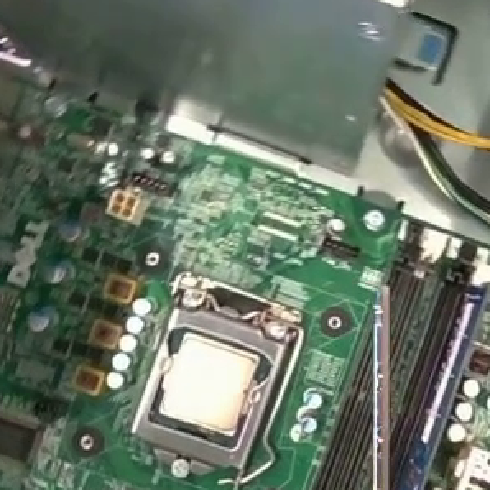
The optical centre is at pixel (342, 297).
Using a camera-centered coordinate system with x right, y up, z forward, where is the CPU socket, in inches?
[-1.7, -0.7, 9.8]
